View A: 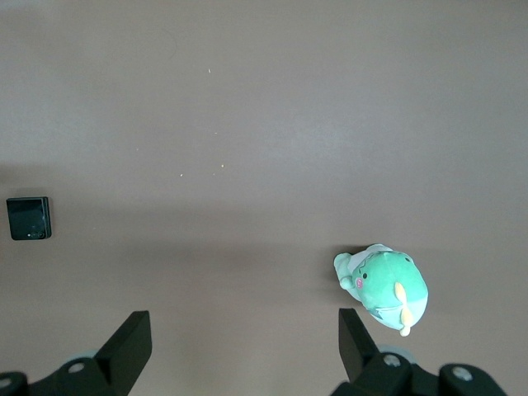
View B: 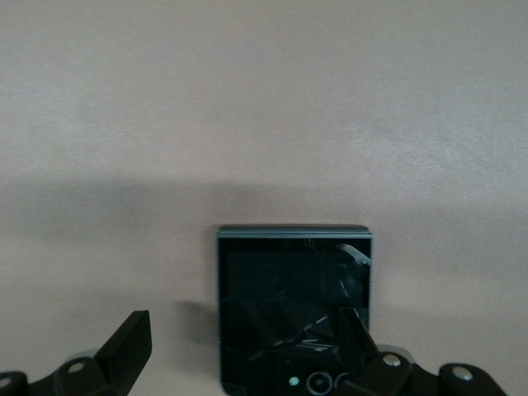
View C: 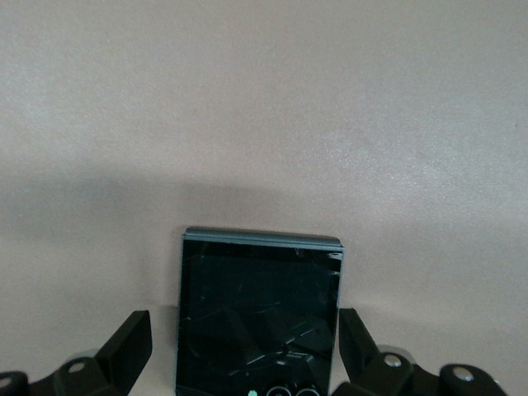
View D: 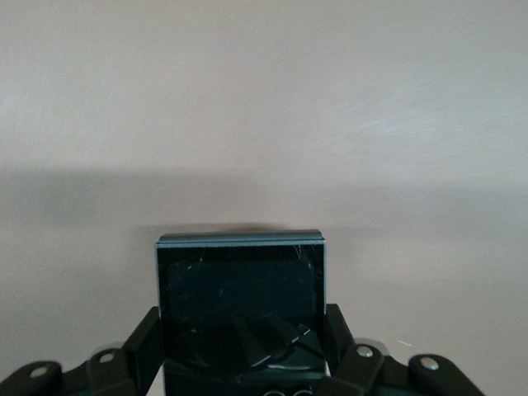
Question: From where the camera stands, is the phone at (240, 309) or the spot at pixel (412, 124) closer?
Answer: The phone at (240, 309)

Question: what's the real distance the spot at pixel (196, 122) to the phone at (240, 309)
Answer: Approximately 0.105 m

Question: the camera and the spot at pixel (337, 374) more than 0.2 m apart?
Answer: Nope

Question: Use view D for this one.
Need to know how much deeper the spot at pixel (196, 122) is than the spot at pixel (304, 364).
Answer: Approximately 0.042 m

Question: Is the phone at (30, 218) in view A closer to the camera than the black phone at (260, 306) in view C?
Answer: Nope

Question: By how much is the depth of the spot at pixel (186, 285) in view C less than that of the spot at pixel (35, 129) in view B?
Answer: 0.021 m

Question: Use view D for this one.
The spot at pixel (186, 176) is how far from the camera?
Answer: Approximately 0.185 m

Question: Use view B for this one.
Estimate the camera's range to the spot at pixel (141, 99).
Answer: Approximately 0.157 m

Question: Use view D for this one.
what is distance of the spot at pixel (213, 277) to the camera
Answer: Approximately 0.138 m

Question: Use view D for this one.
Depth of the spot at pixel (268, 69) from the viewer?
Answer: Approximately 0.180 m

